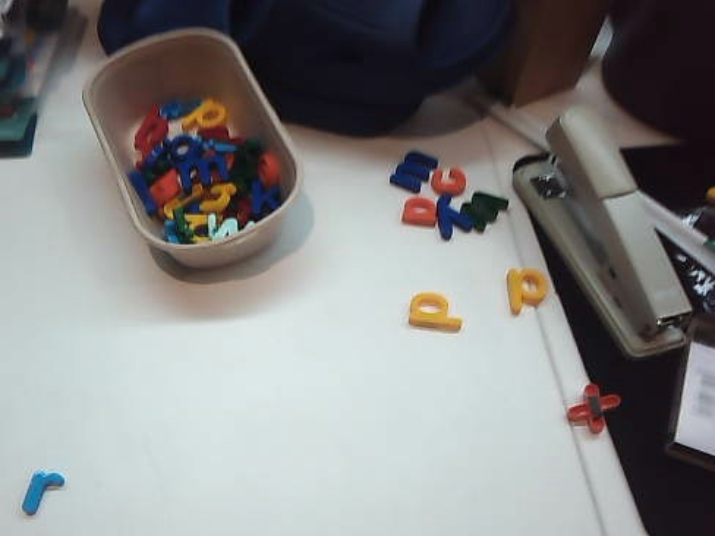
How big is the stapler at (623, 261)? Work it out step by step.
Real size: about 15.4 cm
Edge pixels: (547, 137), (676, 348)
Size in pixels = sqrt((676 - 547)^2 + (348 - 137)^2) = 247 px
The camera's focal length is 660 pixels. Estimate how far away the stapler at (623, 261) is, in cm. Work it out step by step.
Distance from the camera = focal length * real size / size in pixels = 660 * 15.4 / 247 = 41.1 cm
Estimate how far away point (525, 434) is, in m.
0.378
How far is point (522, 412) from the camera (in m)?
0.386
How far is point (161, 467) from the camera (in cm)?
37.6
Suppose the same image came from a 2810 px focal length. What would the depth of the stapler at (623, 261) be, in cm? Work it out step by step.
Distance from the camera = focal length * real size / size in pixels = 2810 * 15.4 / 247 = 175.2 cm
